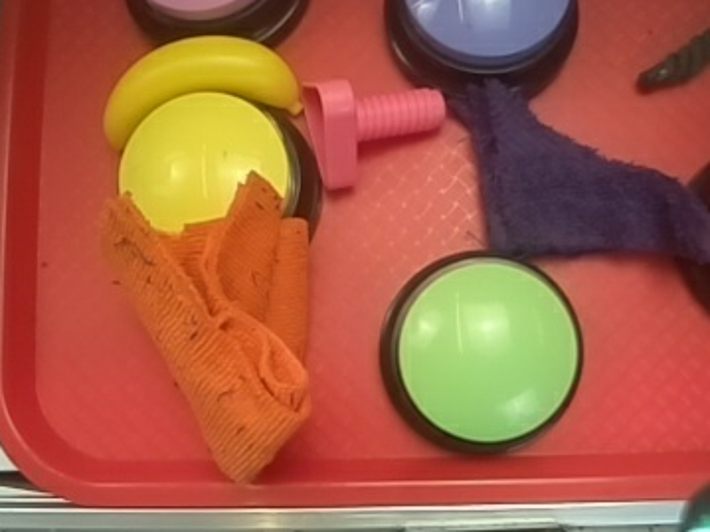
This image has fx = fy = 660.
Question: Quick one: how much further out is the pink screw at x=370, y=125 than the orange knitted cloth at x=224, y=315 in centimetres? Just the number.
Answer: 6.3

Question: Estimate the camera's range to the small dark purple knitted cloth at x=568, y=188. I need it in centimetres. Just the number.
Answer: 27.4

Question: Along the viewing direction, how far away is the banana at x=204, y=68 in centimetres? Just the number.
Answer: 28.6

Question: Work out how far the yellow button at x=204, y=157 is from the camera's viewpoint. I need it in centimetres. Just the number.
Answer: 26.9

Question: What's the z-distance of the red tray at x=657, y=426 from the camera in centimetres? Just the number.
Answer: 26.9

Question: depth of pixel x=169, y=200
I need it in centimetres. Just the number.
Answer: 26.7

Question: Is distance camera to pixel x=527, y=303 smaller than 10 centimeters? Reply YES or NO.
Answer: NO

